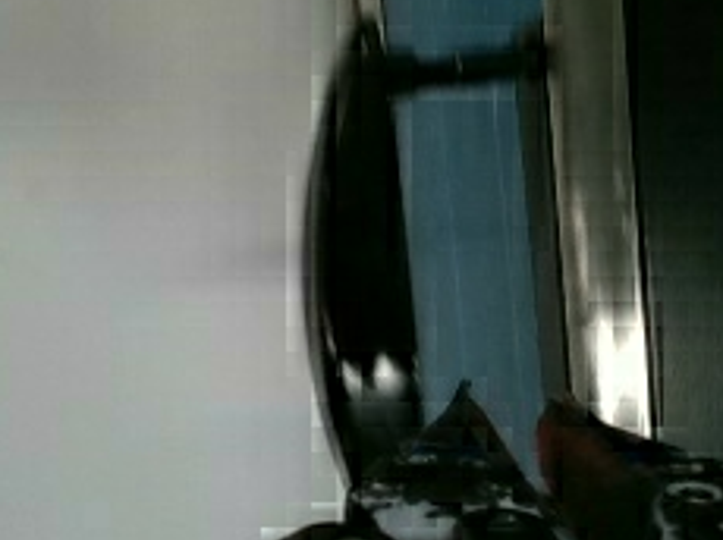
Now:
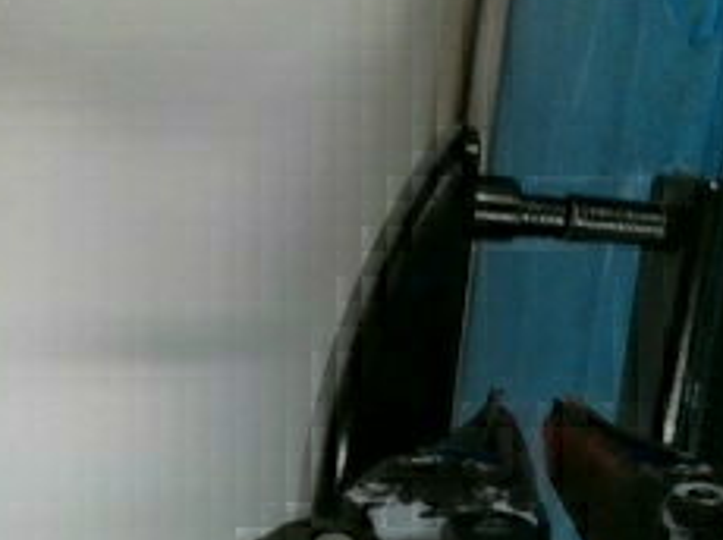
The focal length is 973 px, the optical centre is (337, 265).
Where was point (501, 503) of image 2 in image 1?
on the gripper
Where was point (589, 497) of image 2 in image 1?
on the gripper
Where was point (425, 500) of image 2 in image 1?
on the gripper
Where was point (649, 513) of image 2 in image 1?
on the gripper
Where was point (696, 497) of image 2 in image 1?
on the gripper
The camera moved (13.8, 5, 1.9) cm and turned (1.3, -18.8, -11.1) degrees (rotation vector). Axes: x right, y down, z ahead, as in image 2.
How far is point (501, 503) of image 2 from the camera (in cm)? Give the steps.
Match in image 1: it moves with the camera, so can't triangulate
Depth by eye ≈ 11.9 cm
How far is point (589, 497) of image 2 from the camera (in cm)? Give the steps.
Match in image 1: it moves with the camera, so can't triangulate
Depth by eye ≈ 15.5 cm
